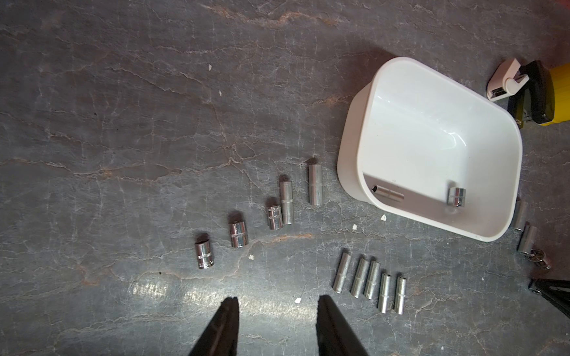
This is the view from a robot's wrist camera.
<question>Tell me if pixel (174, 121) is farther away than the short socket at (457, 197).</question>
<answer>No.</answer>
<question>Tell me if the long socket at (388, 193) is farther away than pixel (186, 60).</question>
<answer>Yes.</answer>
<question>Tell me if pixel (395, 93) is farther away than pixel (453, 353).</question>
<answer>No.</answer>
